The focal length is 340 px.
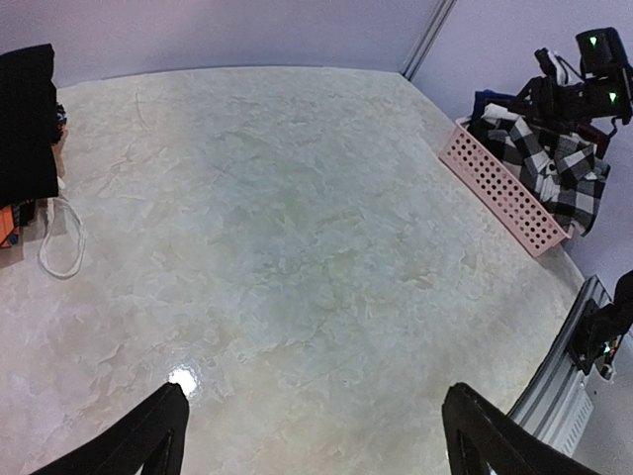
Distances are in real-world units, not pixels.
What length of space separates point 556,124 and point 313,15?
0.50 metres

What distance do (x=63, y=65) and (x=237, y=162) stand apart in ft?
1.16

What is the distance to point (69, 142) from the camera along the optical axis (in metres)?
0.35

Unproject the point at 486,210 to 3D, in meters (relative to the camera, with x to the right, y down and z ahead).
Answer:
(0.312, -0.040, 0.556)

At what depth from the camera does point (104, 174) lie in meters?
0.34

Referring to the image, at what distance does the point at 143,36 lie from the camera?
44.3 centimetres

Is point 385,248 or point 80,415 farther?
point 385,248

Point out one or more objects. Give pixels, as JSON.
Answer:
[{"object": "thin white cord", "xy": [59, 237]}]

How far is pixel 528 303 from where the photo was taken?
17.69 inches

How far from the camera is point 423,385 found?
1.035 feet

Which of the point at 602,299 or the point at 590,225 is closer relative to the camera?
the point at 590,225

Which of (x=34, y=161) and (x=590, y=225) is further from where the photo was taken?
(x=590, y=225)

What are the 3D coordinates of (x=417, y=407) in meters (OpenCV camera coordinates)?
(0.105, 0.177, 0.298)

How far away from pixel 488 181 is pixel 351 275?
1.141 feet

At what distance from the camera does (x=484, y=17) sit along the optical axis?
64.6 cm

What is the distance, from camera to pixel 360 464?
0.815 feet

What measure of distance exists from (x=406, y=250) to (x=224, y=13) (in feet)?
1.62

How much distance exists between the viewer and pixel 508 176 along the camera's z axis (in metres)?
0.51
